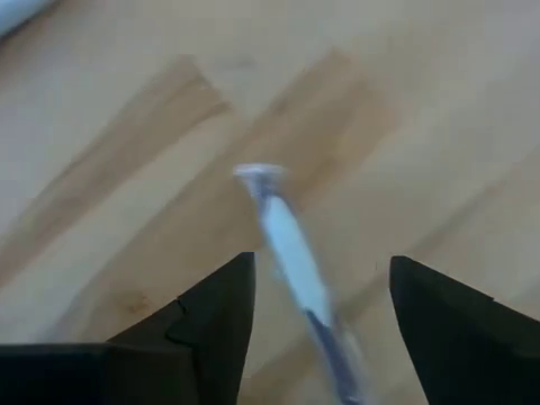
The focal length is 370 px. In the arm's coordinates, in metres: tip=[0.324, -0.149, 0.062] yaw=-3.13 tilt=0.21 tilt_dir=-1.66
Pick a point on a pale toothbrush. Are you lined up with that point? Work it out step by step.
Pale toothbrush: at (293, 253)
Going straight down, the gripper lands at: (311, 232)
Offset right in the picture ≈ -0.008 m
Offset up in the picture ≈ -0.008 m
Picture right, in the arm's axes = (cos(yaw), sin(yaw)) = (cos(-3.13), sin(-3.13)) = (-1.000, -0.012)
Picture up, in the arm's axes = (-sin(yaw), cos(yaw)) = (0.012, -1.000)
Move = offset right × picture right + offset up × picture up = -0.008 × (-1.000, -0.012) + (-0.008) × (0.012, -1.000) = (0.008, 0.008) m
Target = tip + move = (0.324, -0.149) + (0.008, 0.008) = (0.332, -0.141) m
Distance to move = √(0.008² + 0.008²) = 0.011 m
Lined up (within 0.02 m)? 0.011 < 0.02, so yes
